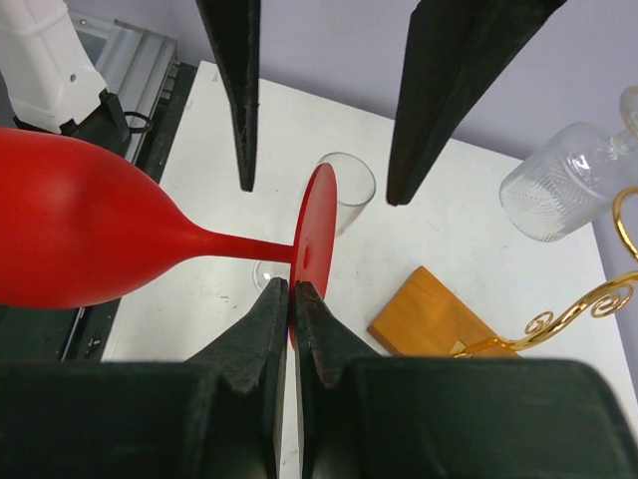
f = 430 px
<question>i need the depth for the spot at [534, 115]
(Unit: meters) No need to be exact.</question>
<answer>0.72 meters.</answer>
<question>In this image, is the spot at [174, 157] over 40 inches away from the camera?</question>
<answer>No.</answer>
